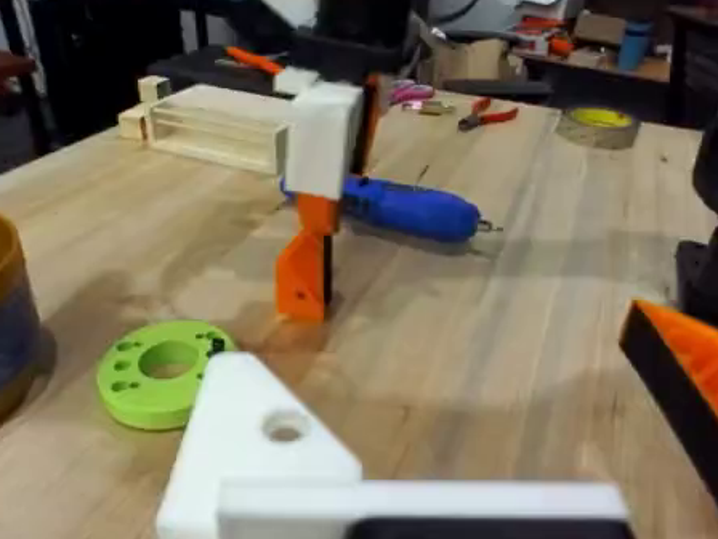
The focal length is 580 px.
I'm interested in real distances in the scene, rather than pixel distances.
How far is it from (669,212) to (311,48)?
480 millimetres

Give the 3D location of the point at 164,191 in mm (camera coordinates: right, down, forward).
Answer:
(-209, -83, 627)

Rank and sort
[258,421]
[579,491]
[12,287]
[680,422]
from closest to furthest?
1. [579,491]
2. [258,421]
3. [680,422]
4. [12,287]

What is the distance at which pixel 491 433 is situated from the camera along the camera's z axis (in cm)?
36.3

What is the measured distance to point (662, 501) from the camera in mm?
328

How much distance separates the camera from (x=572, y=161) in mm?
749

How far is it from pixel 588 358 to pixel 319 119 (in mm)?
260

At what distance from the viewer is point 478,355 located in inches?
16.76

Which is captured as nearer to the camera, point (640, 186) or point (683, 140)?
point (640, 186)

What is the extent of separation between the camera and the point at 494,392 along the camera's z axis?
39.5 centimetres

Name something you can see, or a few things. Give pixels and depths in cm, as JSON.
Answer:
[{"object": "bare white holder", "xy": [250, 445], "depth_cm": 12.8}, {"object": "pale wooden block", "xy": [226, 124], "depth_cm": 68.2}]

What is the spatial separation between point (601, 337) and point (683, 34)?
1.51 metres

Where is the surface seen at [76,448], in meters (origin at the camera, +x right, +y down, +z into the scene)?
(-0.166, 0.105, 0.340)

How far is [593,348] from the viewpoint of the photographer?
1.433ft

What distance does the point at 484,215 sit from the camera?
61.0cm

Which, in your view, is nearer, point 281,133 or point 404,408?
point 404,408

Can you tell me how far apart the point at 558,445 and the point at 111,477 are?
264mm

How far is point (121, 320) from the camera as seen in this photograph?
1.452 feet
